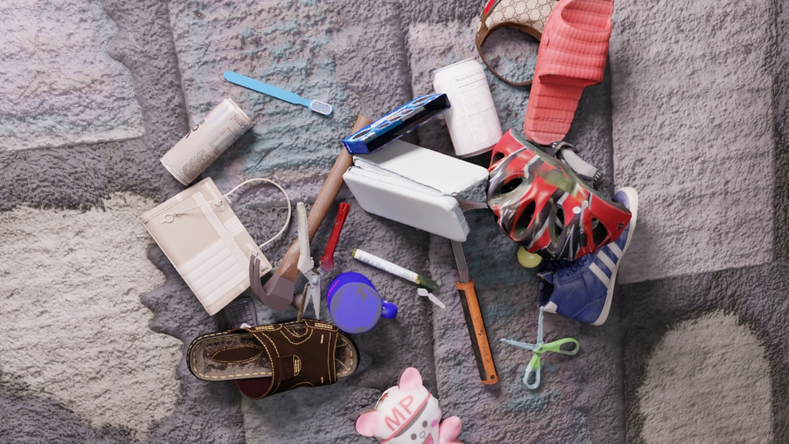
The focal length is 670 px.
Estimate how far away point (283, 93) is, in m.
0.998
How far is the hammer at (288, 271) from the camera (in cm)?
102.8
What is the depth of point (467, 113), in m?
0.984
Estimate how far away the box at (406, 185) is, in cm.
98.3
